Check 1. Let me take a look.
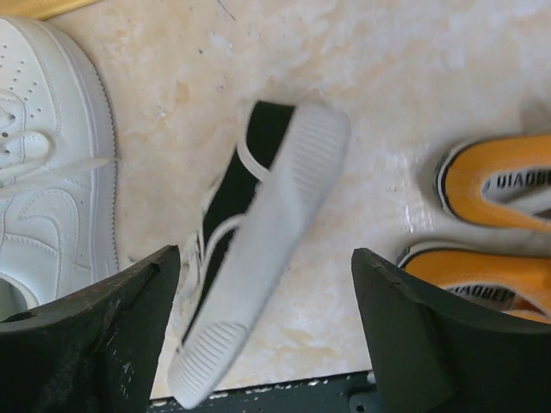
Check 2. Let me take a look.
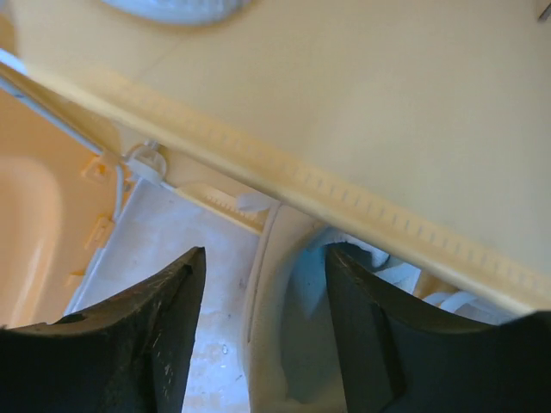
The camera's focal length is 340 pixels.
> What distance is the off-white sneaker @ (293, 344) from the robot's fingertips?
Distance from the claw tips to the off-white sneaker @ (293, 344) is estimated at 4.5cm.
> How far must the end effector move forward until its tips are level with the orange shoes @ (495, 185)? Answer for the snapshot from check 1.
The fingertips would come level with the orange shoes @ (495, 185) after a forward move of 8.9cm.
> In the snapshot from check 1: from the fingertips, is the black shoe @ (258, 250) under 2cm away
No
